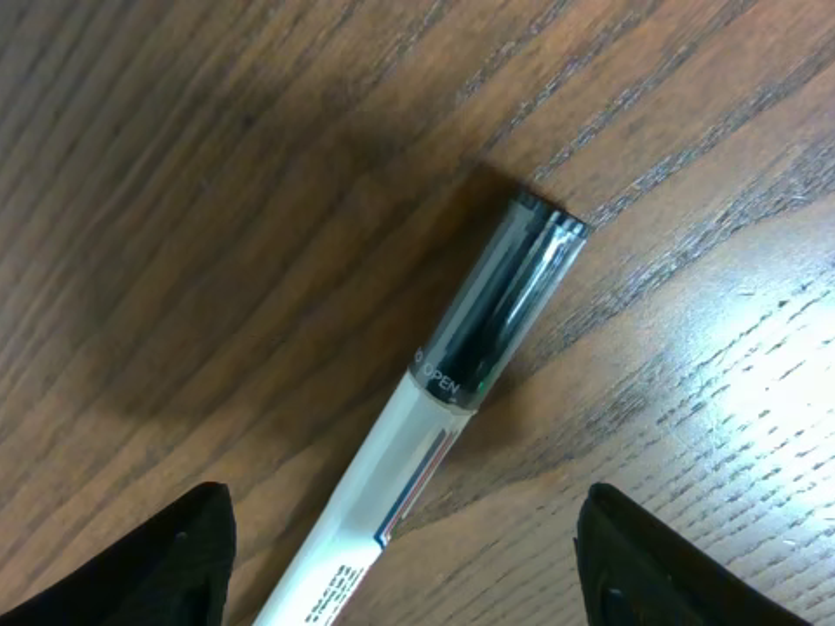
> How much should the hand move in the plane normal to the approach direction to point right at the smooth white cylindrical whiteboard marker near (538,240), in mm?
24 mm right / 42 mm up
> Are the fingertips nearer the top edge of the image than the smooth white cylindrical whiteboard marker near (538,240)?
no
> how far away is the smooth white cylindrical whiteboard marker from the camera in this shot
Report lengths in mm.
approx. 93 mm
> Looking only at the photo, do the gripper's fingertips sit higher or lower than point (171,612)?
higher
